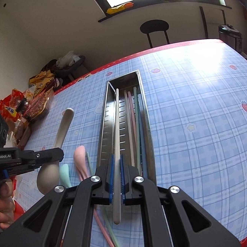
Question: Is point (62, 101) or is point (172, 120) the farther one from the camera?
Answer: point (62, 101)

Question: Relative to the camera, is point (51, 51) nearer than the tray @ (147, 121)?
Answer: no

Question: Along the viewing direction, how far away is point (42, 152)? A rough figure will do.
Answer: 13 cm

Question: depth check: point (152, 88) beyond point (202, 114)?
Answer: yes

Question: Say the depth of point (20, 118). A rough figure will do.
Answer: 41 cm

